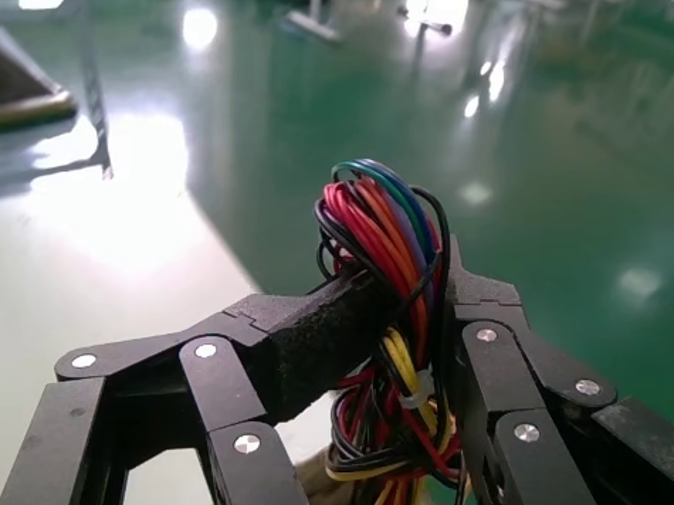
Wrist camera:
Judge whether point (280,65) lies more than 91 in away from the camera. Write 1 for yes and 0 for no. 1
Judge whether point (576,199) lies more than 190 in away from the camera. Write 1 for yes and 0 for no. 0
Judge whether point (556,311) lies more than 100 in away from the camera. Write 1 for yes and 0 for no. 0
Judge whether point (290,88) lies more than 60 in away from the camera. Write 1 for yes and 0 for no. 1
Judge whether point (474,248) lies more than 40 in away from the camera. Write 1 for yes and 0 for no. 1
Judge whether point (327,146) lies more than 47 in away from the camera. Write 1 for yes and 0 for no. 1
